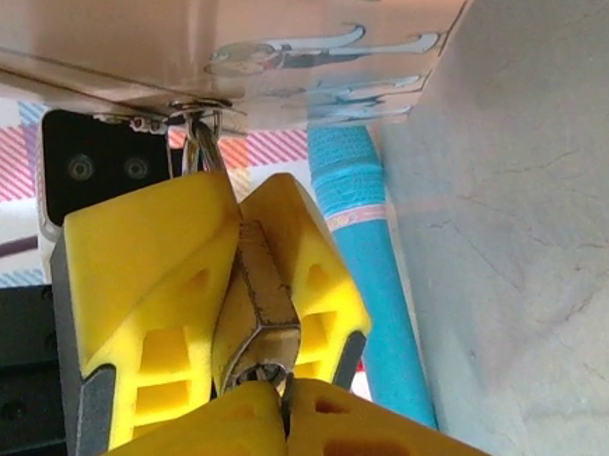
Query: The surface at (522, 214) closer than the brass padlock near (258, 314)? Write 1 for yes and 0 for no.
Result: 0
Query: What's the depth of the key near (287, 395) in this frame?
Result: 8.3 centimeters
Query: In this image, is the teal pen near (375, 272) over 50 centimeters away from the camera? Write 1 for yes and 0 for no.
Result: 0
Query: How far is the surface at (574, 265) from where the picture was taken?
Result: 16.2 centimeters
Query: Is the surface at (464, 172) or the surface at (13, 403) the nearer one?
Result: the surface at (13, 403)
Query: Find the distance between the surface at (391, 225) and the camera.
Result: 33.7 centimeters
